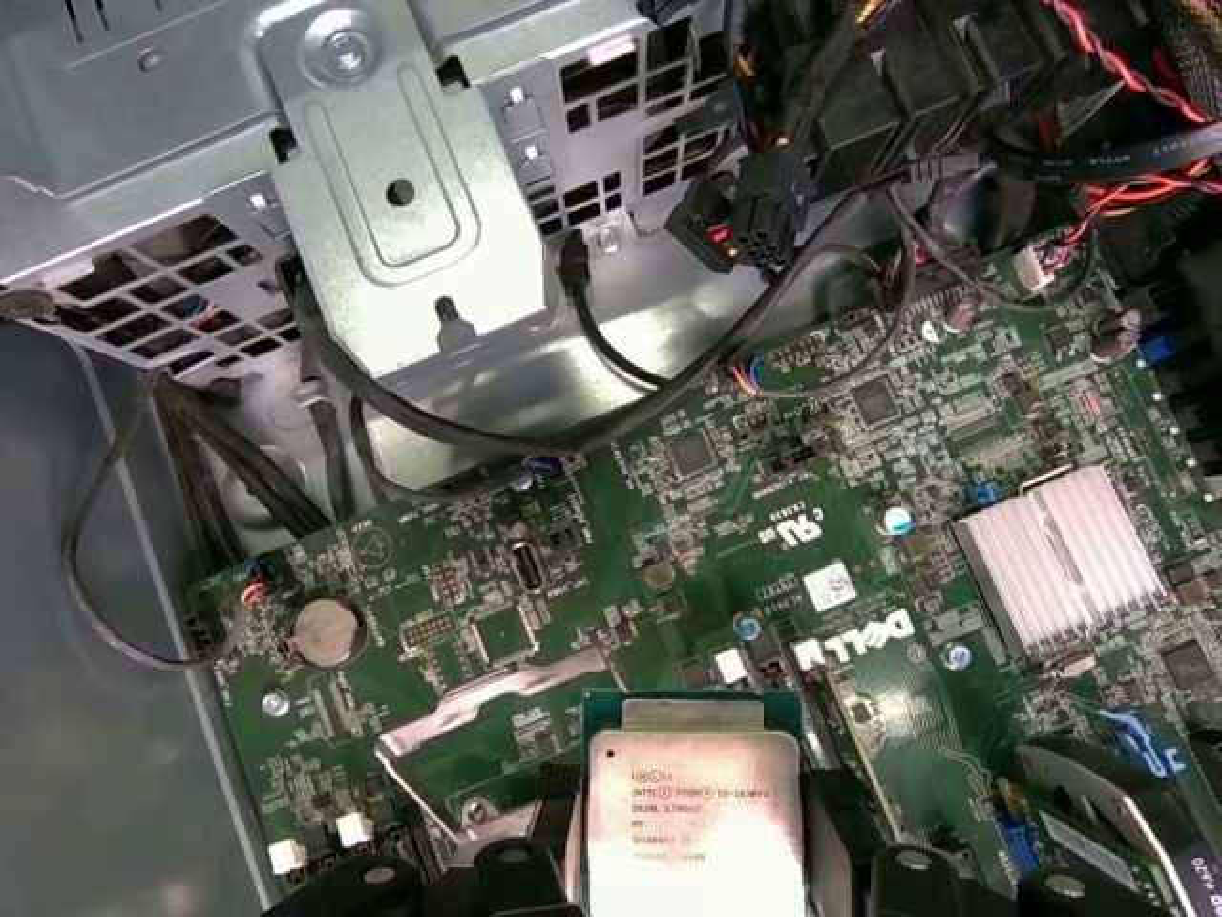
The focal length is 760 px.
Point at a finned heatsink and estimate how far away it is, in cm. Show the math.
Pixel: (1058, 558)
Edge pixels: (984, 597), (1133, 528)
Apparent span = sqrt((1133 - 984)^2 + (597 - 528)^2) = 164 px
Real span ≈ 4.6 cm
Distance from the camera = focal length * real span / apparent span = 760 * 4.6 / 164 = 21.3 cm
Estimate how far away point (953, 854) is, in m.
0.21
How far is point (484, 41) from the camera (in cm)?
16.1
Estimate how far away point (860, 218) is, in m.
0.24
